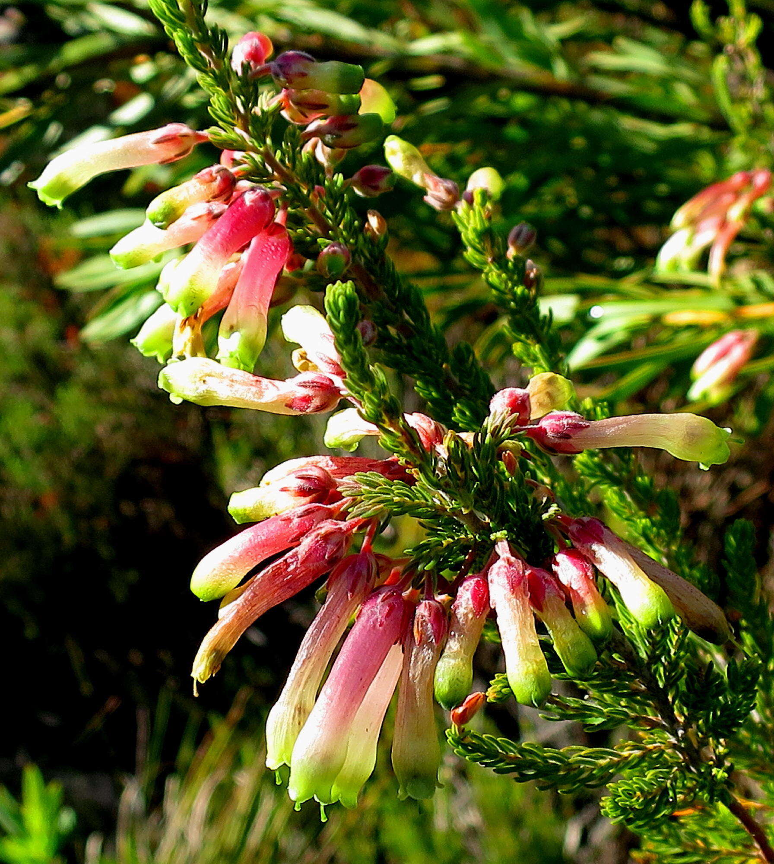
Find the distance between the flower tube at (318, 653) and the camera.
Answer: Around 13.4 cm
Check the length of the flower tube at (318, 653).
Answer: Around 2.5 cm
